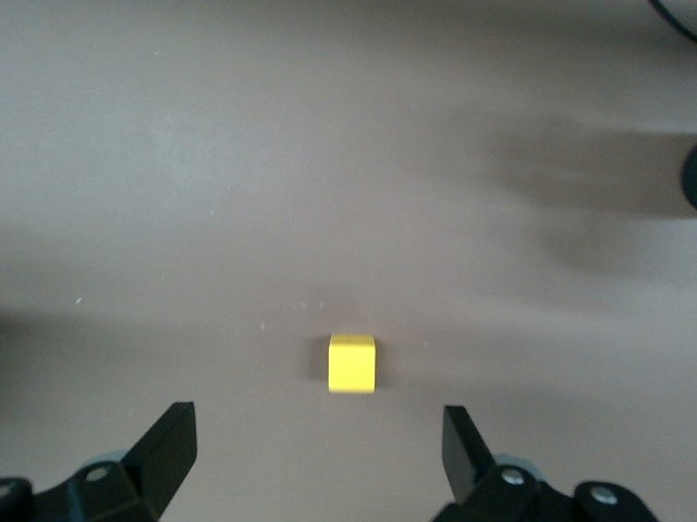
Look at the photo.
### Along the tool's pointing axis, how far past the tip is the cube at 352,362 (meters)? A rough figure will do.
0.28 m from the fingertips.

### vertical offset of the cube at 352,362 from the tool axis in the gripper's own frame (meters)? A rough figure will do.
Move 0.08 m down.

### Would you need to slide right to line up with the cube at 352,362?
yes

